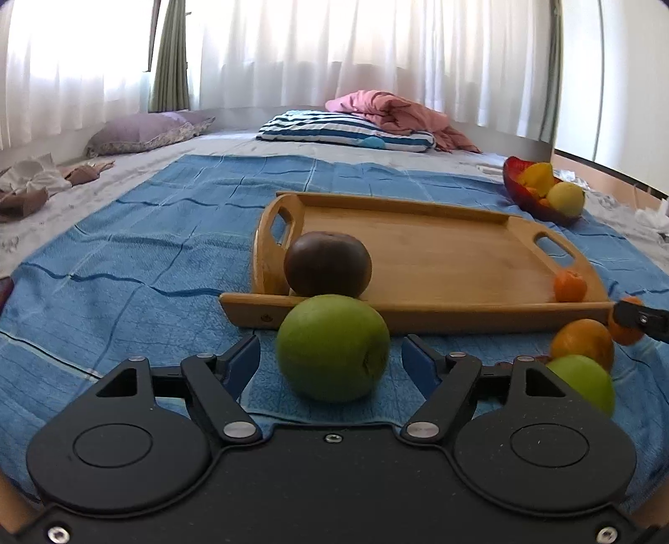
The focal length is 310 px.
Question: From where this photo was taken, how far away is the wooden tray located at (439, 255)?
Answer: The depth is 32.2 cm.

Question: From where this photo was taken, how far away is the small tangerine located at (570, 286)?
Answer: The depth is 23.6 cm.

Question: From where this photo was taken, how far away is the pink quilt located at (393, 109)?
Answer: The depth is 111.5 cm.

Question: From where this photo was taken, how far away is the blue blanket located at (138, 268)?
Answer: The depth is 26.8 cm.

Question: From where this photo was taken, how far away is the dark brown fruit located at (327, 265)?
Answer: The depth is 20.9 cm.

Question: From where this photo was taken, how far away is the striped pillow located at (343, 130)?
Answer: The depth is 112.4 cm.

